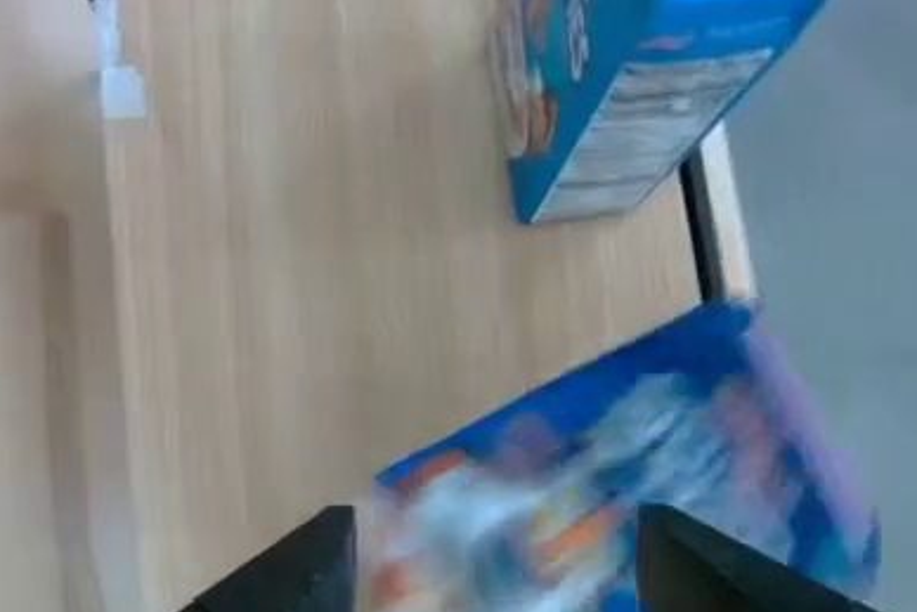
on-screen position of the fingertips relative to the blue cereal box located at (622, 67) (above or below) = below
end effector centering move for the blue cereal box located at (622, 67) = right 2.9 centimeters; up 6.9 centimeters
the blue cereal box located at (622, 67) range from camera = 16.6 centimeters
